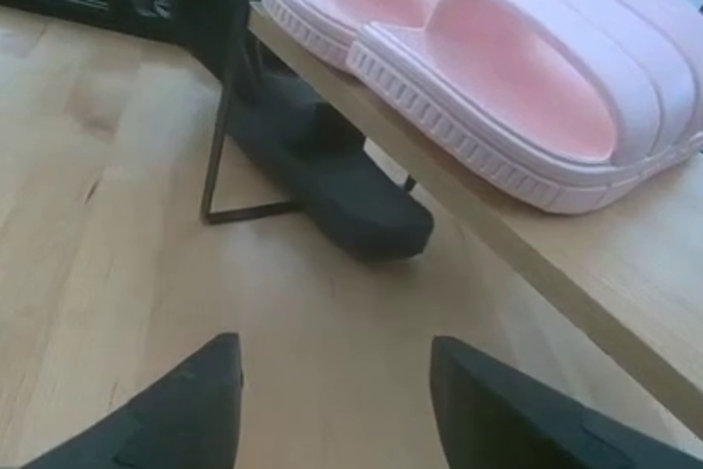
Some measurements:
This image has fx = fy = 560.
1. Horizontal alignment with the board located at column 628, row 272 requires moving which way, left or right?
The answer is right.
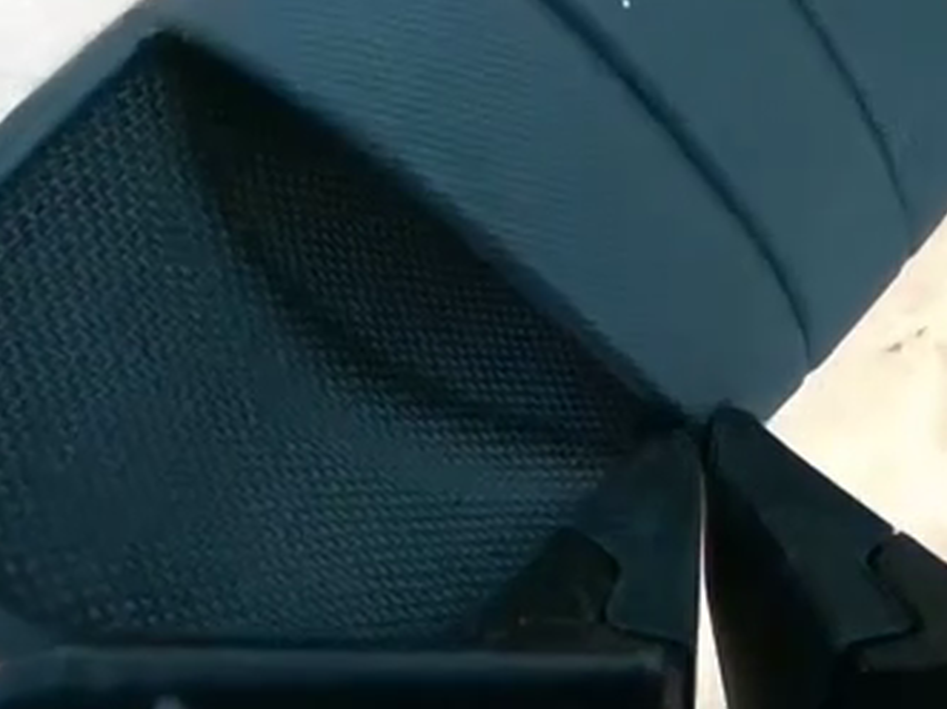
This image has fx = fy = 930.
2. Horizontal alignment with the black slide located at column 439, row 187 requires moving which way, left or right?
The answer is left.
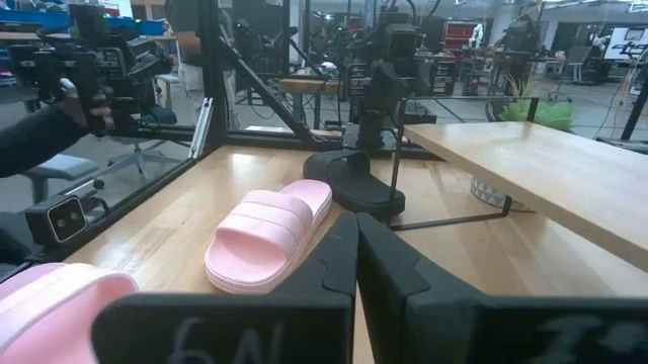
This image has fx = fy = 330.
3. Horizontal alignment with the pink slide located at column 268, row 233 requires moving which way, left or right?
The answer is left.
